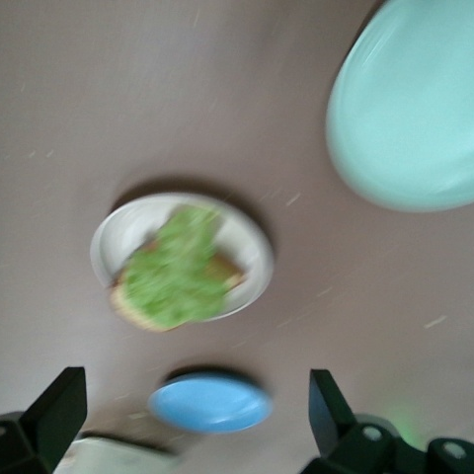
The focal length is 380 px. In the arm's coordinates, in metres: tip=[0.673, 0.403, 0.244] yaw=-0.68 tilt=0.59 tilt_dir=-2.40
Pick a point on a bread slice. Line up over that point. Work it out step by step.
Bread slice: pixel (221, 267)
Going straight down, the gripper lands at: (238, 131)
Offset right in the image ≈ -0.017 m
Offset up in the image ≈ -0.160 m
Image right, in the arm's axes = (cos(yaw), sin(yaw)) = (cos(-0.68), sin(-0.68)) = (0.778, -0.629)
Image up, in the arm's axes = (-sin(yaw), cos(yaw)) = (0.629, 0.778)
Move = offset right × image right + offset up × image up = -0.017 × (0.778, -0.629) + (-0.160) × (0.629, 0.778) = (-0.114, -0.114) m
Target = tip + move = (0.673, 0.403) + (-0.114, -0.114) = (0.559, 0.289) m
Distance to move = √((-0.114)² + (-0.114)²) = 0.161 m
Lined up before the move (within 0.02 m)? 0.161 ≥ 0.02, so no
